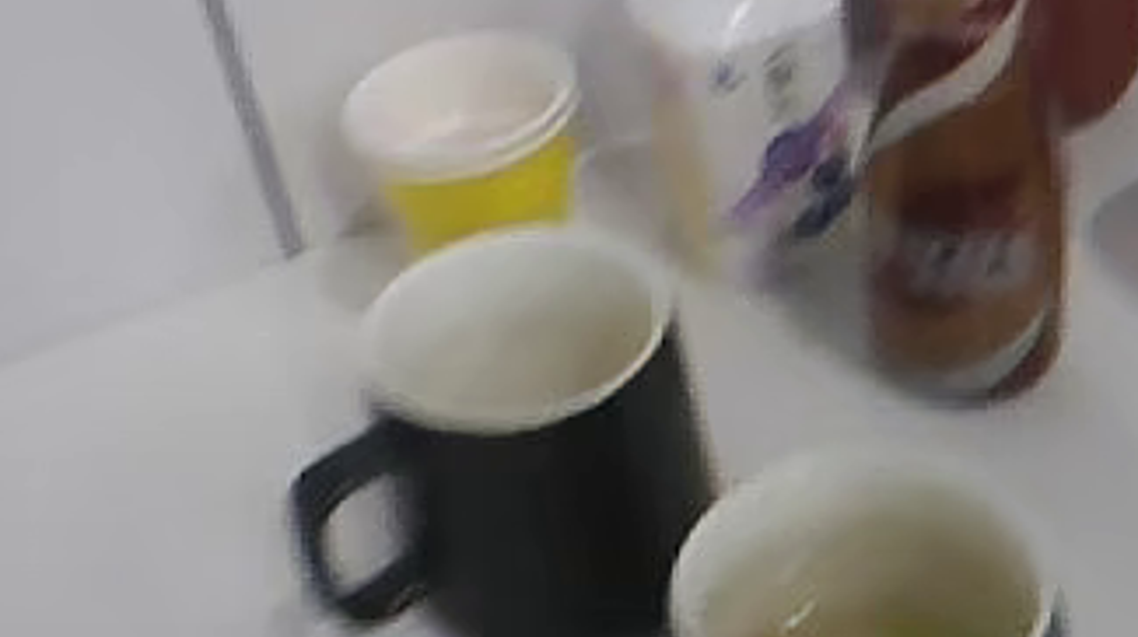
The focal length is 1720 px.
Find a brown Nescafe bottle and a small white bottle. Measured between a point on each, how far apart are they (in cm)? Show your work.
Brown Nescafe bottle: at (964, 162), depth: about 46.6 cm
Small white bottle: at (737, 15), depth: about 52.4 cm
Gap across the image: about 7.5 cm
Depth gap = 52.4 - 46.6 = 5.8 cm
Distance = sqrt(gap across the image^2 + depth gap^2) = sqrt(7.5^2 + 5.8^2) = 9.5 cm
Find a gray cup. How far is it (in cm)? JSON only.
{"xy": [845, 558], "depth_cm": 39.8}
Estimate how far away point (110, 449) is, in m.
0.558
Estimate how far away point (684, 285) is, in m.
0.587
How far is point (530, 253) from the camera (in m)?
0.466
